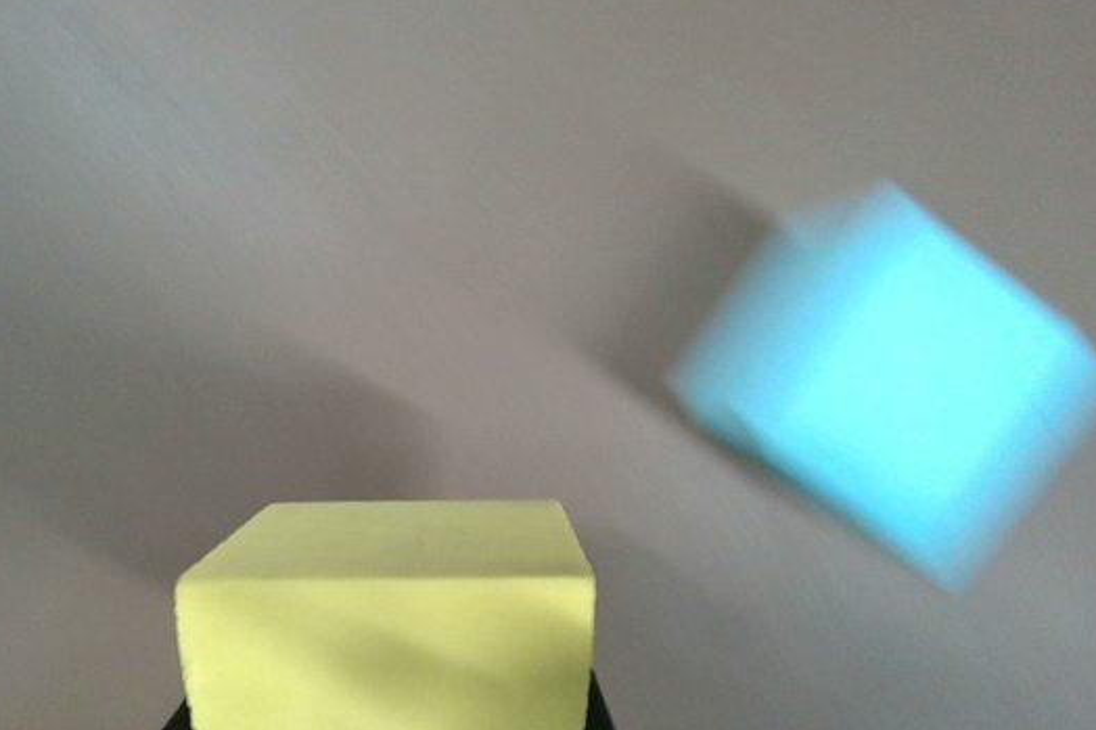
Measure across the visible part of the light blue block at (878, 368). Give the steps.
True size ≈ 11.4 cm
Edge pixels: (750, 268), (1037, 491)
Size in pixels = √((1037 − 750)² + (491 − 268)²) = 363 px
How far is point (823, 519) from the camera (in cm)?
24.8
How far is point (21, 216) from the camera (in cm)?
23.7
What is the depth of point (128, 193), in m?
0.237
